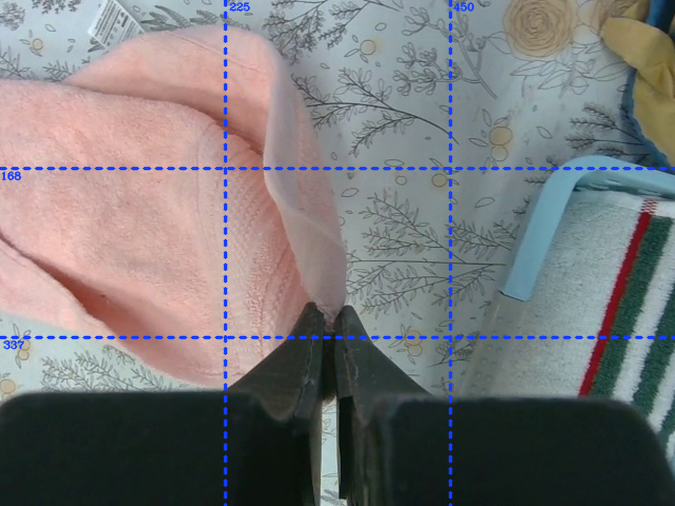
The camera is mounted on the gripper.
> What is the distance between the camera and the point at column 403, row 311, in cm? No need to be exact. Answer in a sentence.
In camera coordinates, the point at column 403, row 311 has a depth of 28 cm.
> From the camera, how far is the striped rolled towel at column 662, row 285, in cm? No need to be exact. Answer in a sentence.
The striped rolled towel at column 662, row 285 has a depth from the camera of 18 cm.
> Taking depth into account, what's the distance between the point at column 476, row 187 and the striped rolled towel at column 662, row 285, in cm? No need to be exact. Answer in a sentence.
As the crow flies, the point at column 476, row 187 to the striped rolled towel at column 662, row 285 is 11 cm.
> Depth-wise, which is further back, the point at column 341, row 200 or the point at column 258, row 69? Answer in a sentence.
Seen from the camera, of the point at column 341, row 200 and the point at column 258, row 69 the further one is the point at column 341, row 200.
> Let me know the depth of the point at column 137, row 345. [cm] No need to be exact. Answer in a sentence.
The point at column 137, row 345 appears at a camera distance of 29 cm.
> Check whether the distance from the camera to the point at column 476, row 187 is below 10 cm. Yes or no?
No.
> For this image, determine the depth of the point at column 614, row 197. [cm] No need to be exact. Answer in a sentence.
The z-distance from the camera to the point at column 614, row 197 is 19 cm.
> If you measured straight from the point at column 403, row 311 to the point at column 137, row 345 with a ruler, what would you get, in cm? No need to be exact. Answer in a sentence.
A string stretched from the point at column 403, row 311 to the point at column 137, row 345 would measure 17 cm.
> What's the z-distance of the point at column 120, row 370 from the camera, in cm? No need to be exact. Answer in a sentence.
The range from the camera to the point at column 120, row 370 is 32 cm.
